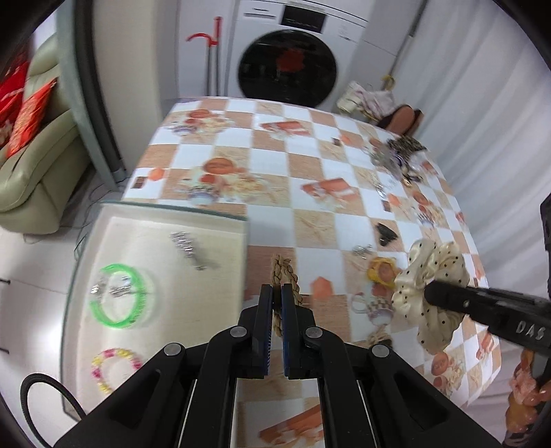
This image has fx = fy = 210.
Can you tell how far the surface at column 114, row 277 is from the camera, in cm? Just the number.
20.0

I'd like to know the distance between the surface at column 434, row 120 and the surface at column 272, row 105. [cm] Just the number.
72.2

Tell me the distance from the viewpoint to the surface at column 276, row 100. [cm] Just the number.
93.0

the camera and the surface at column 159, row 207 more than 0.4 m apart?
no

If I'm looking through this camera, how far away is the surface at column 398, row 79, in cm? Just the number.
78.1

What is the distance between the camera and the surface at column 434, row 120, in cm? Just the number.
62.2

